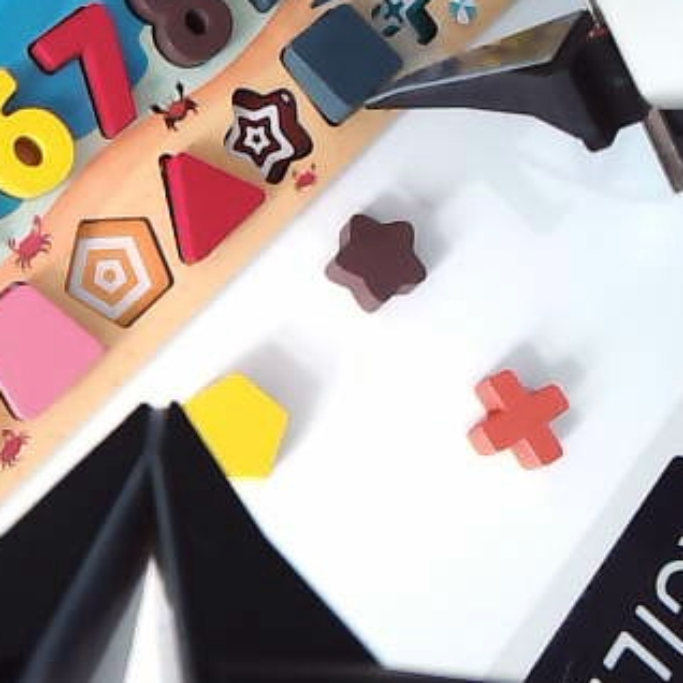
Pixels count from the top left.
Prompt: How far should the jaws open to grab the star cut-out at (374, 263)?
Response: 3.2 centimeters.

Prompt: Give the depth of the star cut-out at (374, 263) relative to the camera.
Response: 33.6 centimeters.

